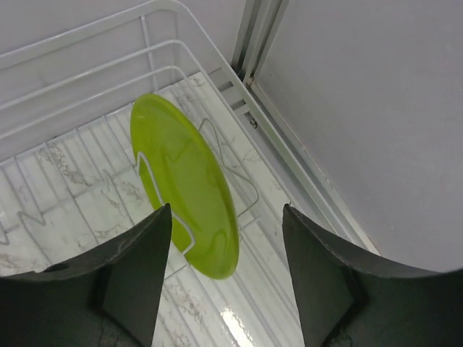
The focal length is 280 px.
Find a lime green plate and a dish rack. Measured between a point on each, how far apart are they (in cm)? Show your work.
Lime green plate: at (188, 181), depth ≈ 19.3 cm
Dish rack: at (87, 65), depth ≈ 24.1 cm
Difference in the image plane ≈ 13.6 cm
Depth difference = 24.1 − 19.3 = 4.8 cm
Total distance = √(difference in the image plane² + depth difference²) = √(13.6² + 4.8²) = 14.4 cm
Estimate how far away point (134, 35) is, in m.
0.242
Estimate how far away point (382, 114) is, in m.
0.247
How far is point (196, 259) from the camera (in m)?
0.234
